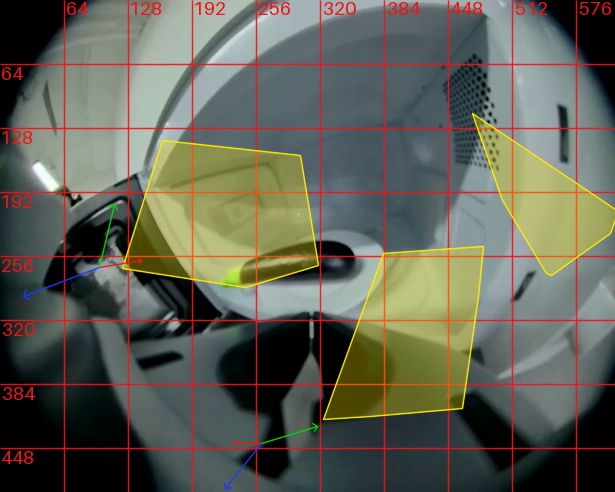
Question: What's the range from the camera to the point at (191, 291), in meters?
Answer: approx. 0.168 metres

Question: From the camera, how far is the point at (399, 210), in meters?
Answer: approx. 0.246 metres

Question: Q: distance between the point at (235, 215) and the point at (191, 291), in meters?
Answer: approx. 0.145 metres

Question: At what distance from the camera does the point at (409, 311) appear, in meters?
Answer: approx. 0.096 metres

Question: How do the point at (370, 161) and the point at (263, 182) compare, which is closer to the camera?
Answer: the point at (370, 161)

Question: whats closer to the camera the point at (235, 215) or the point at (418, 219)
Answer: the point at (418, 219)

